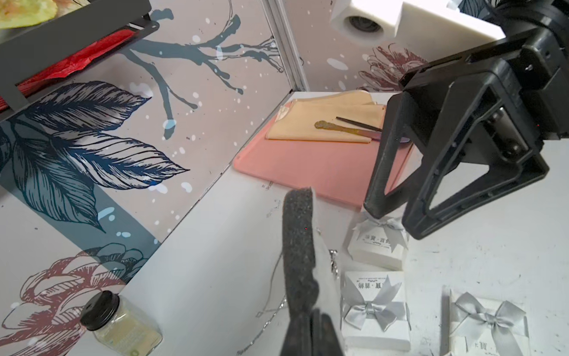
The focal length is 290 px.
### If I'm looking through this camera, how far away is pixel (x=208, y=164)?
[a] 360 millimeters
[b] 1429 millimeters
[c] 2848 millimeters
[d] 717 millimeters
d

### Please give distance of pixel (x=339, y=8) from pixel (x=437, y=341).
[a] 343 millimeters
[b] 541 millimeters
a

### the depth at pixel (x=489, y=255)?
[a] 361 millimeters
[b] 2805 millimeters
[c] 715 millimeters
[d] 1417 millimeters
a

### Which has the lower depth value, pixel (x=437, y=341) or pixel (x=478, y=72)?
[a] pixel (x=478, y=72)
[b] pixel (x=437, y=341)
a

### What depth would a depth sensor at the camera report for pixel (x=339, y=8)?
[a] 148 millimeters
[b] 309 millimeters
a

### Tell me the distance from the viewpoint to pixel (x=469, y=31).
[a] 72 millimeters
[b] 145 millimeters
b

